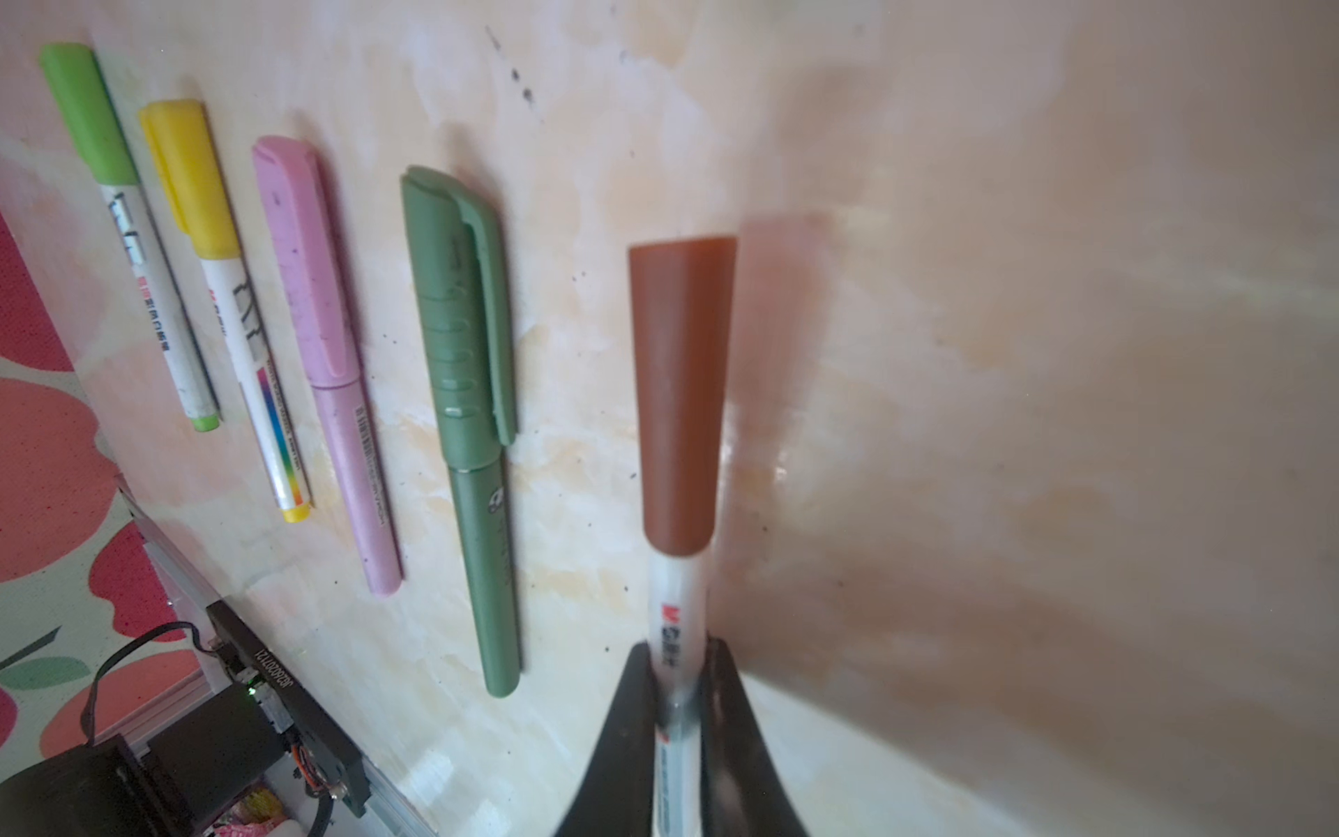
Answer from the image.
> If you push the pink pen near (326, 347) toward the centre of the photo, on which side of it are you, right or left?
Left
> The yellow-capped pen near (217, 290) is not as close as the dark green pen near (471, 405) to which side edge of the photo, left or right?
Right
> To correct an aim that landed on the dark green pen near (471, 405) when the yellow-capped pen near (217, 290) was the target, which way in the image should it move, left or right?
Left
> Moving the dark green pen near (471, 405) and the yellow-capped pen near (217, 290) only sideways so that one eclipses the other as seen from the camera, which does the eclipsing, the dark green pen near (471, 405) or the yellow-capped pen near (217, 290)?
The dark green pen
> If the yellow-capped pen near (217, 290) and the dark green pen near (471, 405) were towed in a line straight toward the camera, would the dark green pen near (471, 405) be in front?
Yes
